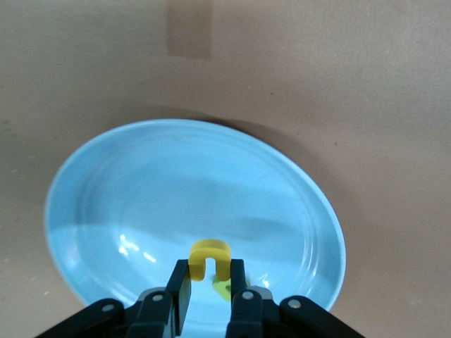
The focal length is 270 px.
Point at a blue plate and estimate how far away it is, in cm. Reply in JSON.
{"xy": [153, 186], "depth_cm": 17.5}
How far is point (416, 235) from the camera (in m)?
0.17
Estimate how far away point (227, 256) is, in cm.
14.8
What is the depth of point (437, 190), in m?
0.16
